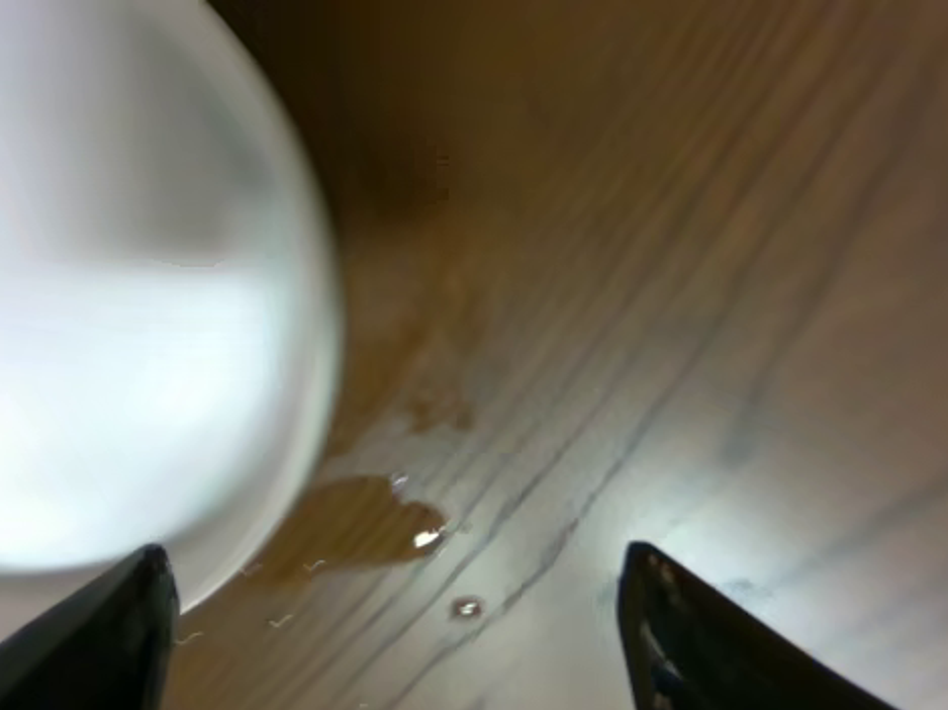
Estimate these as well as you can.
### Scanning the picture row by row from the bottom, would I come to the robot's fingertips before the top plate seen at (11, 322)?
Yes.

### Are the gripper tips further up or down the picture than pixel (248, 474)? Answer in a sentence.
In the picture, the gripper tips appear further down.

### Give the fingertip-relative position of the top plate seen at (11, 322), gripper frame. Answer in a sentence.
The hand-frame displacement from the fingertips to the top plate seen at (11, 322) is 10.4 cm to the left, 0.6 cm up and 9.5 cm forward.

